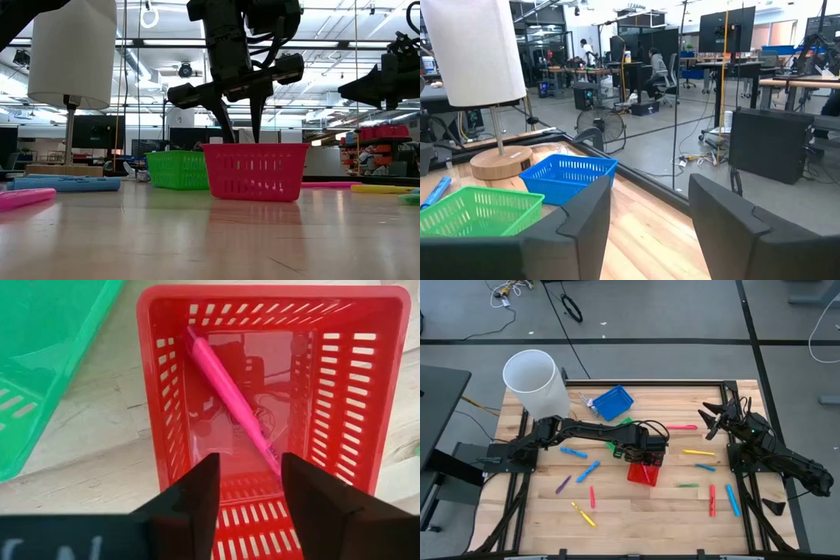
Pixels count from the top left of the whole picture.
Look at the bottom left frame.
**In the wrist camera, up or down from the end effector centerline, how far is the pink marker at <228, 389>?**
Up by 24 mm

**Please say if the pink marker at <228, 389> is on the left or right of the tool.**
Left

**How far does the green basket at <32, 365> sit from the gripper fingertips?**
131 mm

**Along the approach vector, what's the offset from the TCP to the pink marker at <228, 389>?**
46 mm

